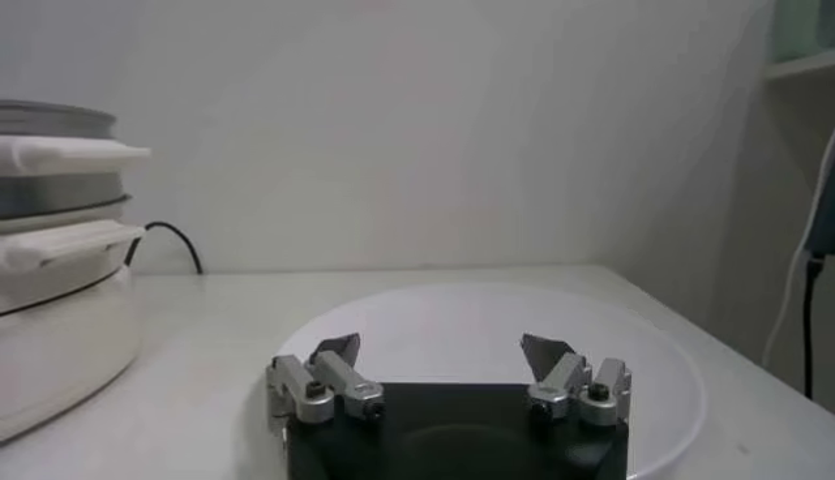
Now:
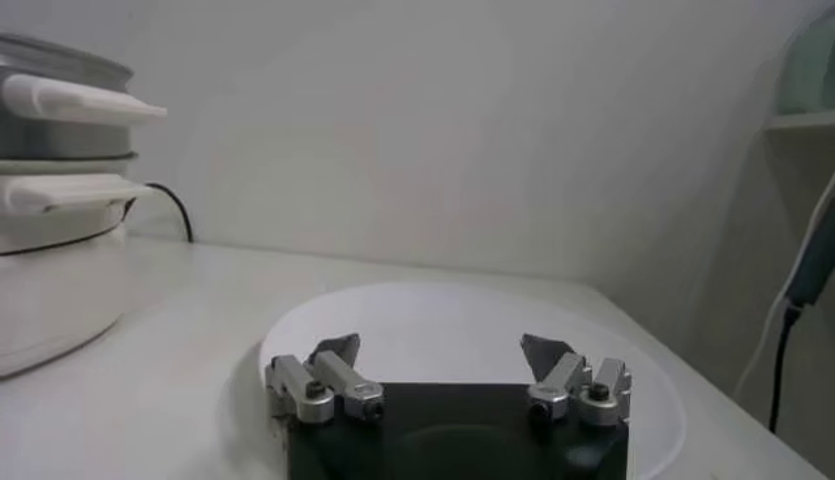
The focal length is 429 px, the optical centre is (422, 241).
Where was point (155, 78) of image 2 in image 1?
[144, 119]
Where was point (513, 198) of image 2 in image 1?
[511, 188]
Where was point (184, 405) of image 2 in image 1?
[201, 438]
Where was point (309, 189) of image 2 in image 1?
[308, 206]
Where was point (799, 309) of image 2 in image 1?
[820, 261]
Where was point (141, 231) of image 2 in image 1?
[150, 270]
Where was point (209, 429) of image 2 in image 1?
[227, 460]
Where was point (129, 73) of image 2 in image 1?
[112, 118]
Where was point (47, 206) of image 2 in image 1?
[43, 261]
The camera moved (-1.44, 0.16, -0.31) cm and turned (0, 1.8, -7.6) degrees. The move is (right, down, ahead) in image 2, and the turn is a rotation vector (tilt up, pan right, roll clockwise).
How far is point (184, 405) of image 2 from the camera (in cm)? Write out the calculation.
Same point in image 1: (201, 438)
Lens distortion: small
With the camera's turn undone = (201, 438) rotated by (0, -1.8, 7.6) degrees = (159, 409)
Shift in x = 159 - 184 = -25 px
Pixels from centre = 159 - 422 = -263 px
Depth = (focal length * move right - pixels from centre * move ahead) / shift = (429 * (-1.44) - (-263) * (-0.31)) / (-25) = (-617.76 - 81.53) / (-25) = -699.29 / (-25) = 28.0 cm
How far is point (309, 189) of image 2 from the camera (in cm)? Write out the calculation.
Same point in image 1: (308, 206)
Lens distortion: small
With the camera's turn undone = (308, 206) rotated by (0, -1.8, 7.6) degrees = (299, 190)
Shift in x = 299 - 309 = -10 px
Pixels from centre = 299 - 422 = -123 px
Depth = (focal length * move right - pixels from centre * move ahead) / shift = (429 * (-1.44) - (-123) * (-0.31)) / (-10) = (-617.76 - 38.13) / (-10) = -655.89 / (-10) = 65.6 cm
